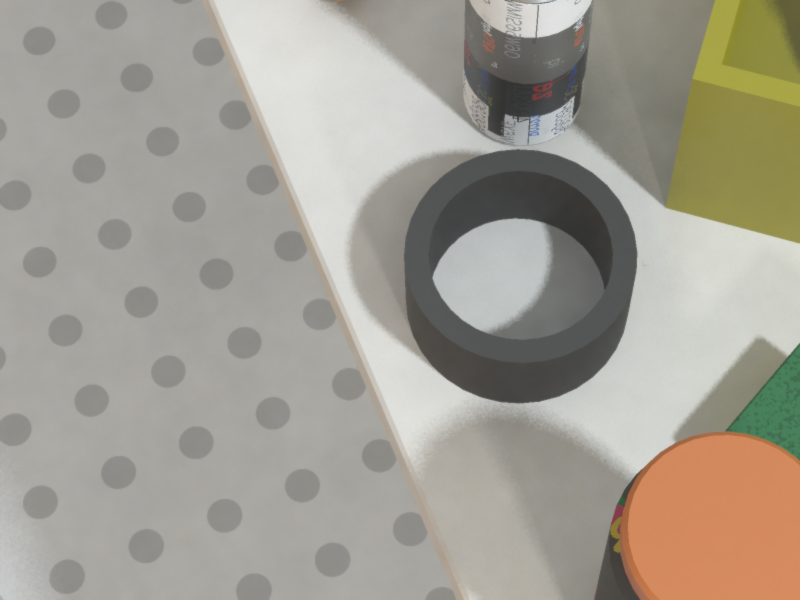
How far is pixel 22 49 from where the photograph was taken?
5.847 feet

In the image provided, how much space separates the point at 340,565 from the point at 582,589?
2.218 ft

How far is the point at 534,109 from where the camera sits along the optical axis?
1.000 metres

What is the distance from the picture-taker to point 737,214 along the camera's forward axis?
3.310ft

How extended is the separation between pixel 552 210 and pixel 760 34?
0.134 metres

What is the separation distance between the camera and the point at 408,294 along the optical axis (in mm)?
974

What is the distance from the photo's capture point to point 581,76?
1003 millimetres

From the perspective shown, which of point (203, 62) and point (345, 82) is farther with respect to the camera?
point (203, 62)

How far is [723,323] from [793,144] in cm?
10.0

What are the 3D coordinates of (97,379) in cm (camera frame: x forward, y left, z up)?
(167.8, 21.7, -5.7)

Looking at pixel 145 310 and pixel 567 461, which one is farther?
pixel 145 310

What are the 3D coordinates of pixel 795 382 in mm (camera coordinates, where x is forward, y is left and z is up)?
(957, -162, -34)

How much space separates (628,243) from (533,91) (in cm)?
7.7

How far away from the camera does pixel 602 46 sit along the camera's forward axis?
3.463 ft

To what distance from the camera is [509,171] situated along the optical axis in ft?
3.212

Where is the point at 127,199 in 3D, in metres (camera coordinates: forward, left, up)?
(1.732, 0.202, 0.074)

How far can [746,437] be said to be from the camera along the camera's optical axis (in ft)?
2.698

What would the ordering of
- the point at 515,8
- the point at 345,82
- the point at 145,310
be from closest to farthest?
the point at 515,8 < the point at 345,82 < the point at 145,310

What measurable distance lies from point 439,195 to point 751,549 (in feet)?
0.778

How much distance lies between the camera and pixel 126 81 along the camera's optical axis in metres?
1.770

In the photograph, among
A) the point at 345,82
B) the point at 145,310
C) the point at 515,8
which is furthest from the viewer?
the point at 145,310
